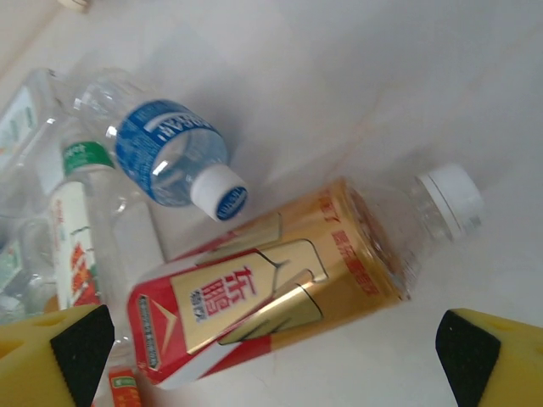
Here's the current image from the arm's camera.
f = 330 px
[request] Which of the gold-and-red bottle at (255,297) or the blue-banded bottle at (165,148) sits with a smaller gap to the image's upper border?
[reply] the blue-banded bottle
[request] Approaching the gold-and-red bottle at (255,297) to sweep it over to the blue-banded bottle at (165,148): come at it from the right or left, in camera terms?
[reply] right
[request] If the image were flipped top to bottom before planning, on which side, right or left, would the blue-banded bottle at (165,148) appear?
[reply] left
